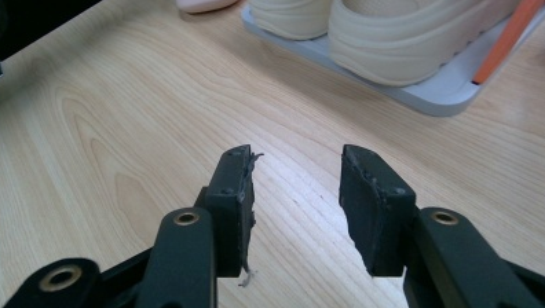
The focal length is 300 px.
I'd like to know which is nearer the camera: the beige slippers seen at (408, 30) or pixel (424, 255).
pixel (424, 255)
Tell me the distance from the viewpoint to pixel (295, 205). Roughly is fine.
20 cm
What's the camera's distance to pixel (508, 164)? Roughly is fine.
18 cm
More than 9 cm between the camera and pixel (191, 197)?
yes
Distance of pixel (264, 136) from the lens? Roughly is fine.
24 cm
